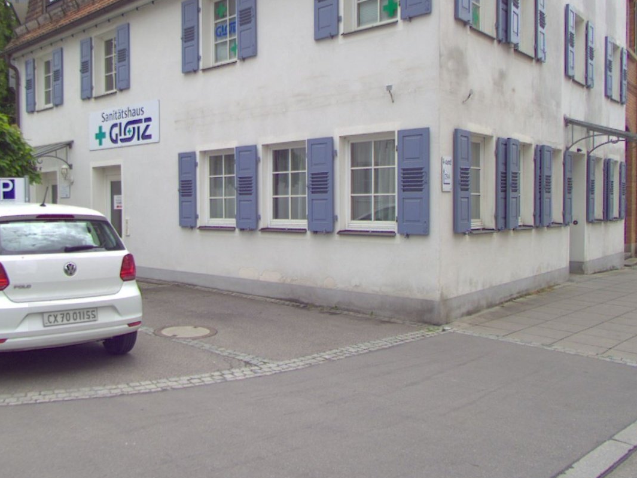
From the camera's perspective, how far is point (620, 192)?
51.2 ft

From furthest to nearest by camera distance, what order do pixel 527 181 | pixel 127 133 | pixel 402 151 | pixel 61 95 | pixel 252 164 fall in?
pixel 61 95
pixel 127 133
pixel 527 181
pixel 252 164
pixel 402 151

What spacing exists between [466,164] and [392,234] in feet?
4.30

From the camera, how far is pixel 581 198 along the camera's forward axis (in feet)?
43.7

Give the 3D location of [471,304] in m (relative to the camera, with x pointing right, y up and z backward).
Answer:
(2.05, -0.86, -8.58)

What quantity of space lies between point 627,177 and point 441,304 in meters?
9.86

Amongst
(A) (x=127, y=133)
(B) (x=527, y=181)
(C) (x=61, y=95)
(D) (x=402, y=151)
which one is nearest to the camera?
(D) (x=402, y=151)

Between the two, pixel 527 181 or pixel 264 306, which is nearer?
pixel 264 306

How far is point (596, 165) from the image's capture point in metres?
13.3

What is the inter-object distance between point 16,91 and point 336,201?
1026cm

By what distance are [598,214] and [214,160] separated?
869 cm

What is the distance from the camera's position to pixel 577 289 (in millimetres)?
10878

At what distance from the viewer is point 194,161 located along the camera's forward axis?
10476 mm

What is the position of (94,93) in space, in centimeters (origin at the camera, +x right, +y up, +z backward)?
(-489, 307, -1238)

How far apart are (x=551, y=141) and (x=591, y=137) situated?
3054 millimetres

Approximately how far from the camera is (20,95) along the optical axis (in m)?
14.5

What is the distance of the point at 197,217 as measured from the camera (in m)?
10.5

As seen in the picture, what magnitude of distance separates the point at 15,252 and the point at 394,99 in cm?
530

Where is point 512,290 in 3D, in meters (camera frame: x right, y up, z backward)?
(2.95, -0.76, -9.82)

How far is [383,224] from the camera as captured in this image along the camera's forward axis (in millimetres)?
8514

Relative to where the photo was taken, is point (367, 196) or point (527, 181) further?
point (527, 181)

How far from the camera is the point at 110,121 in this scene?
1203cm

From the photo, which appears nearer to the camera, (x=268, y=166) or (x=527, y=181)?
(x=268, y=166)
